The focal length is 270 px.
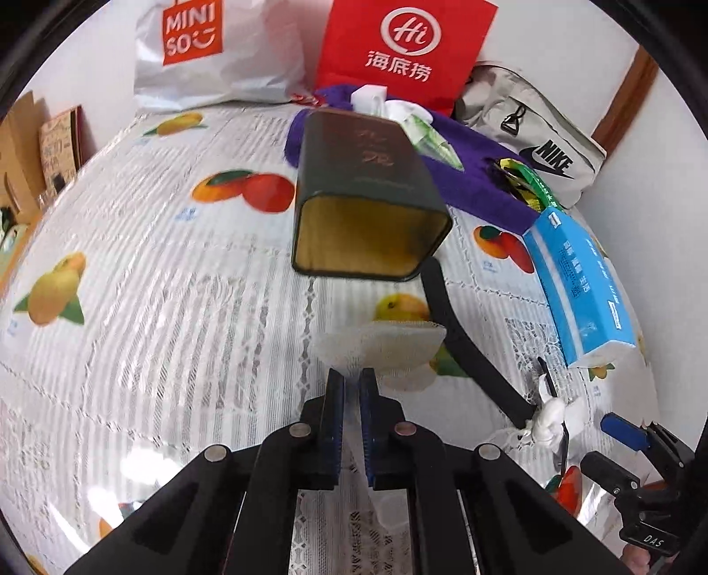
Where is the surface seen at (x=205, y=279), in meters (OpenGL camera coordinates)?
(-0.085, 0.017, -0.144)

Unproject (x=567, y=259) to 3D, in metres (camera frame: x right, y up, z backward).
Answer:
(0.205, 0.045, -0.191)

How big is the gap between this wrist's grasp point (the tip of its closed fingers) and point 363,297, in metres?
0.054

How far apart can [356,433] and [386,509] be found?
4.3 centimetres

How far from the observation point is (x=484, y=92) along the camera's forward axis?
30.7cm

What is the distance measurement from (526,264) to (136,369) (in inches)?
13.08

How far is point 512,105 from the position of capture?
0.975ft

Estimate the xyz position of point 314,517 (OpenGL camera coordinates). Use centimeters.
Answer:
(-1.6, -9.6, -9.6)

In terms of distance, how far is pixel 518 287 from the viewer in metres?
0.214

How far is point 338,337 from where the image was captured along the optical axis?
13.7cm

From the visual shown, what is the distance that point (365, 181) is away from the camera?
0.121 m

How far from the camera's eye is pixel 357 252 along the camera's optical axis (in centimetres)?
15.0

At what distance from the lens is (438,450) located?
0.068 meters

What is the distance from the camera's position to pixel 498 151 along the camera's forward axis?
34.8 cm

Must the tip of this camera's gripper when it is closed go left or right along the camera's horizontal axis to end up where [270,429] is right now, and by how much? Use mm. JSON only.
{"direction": "left", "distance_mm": 36}

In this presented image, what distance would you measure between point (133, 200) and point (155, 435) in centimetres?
18.3

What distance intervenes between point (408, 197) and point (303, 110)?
0.494ft

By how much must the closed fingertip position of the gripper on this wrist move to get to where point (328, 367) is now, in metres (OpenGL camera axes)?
(-0.010, 0.005, -0.004)

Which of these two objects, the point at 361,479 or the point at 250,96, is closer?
the point at 361,479

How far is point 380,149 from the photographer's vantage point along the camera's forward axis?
0.471 ft

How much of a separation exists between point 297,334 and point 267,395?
0.037m

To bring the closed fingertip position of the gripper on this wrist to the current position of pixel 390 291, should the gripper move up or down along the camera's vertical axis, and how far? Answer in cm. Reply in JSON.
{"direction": "up", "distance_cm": 4.5}

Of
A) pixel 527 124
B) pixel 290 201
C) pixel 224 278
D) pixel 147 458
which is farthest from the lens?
pixel 527 124

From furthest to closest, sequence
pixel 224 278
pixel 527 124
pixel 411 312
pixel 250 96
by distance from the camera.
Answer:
1. pixel 527 124
2. pixel 250 96
3. pixel 411 312
4. pixel 224 278

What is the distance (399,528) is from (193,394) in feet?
0.398

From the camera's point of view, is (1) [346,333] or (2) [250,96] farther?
(2) [250,96]

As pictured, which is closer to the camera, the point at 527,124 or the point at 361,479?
the point at 361,479
